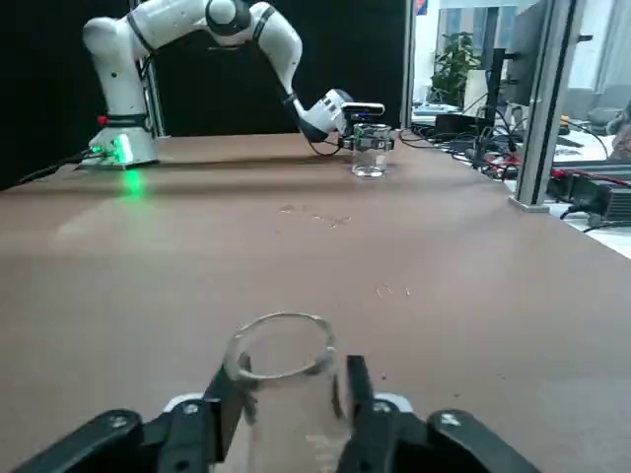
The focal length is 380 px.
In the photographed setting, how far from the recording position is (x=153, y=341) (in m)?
0.361

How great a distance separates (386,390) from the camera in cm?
29.7

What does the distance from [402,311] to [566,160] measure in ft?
3.102

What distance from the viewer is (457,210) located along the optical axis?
2.308ft

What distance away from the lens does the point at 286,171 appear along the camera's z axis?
3.420 feet

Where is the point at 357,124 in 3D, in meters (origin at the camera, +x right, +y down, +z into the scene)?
(0.102, -0.287, 0.964)

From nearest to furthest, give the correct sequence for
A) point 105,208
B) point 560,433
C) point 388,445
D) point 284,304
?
point 388,445
point 560,433
point 284,304
point 105,208

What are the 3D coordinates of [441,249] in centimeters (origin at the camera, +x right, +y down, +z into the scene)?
(17.7, 1.7, 54.2)

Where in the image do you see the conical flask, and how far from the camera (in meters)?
[297,419], 0.141 meters

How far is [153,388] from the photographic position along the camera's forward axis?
0.999ft

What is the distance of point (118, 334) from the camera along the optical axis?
37.3 centimetres

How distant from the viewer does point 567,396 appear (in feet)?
0.942

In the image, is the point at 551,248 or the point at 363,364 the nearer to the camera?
the point at 363,364

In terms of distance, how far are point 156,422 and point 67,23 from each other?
1492 mm

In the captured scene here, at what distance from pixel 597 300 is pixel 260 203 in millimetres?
569

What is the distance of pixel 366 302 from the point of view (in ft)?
1.371

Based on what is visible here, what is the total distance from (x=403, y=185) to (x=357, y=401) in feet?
2.613

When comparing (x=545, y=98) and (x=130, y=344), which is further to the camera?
(x=545, y=98)
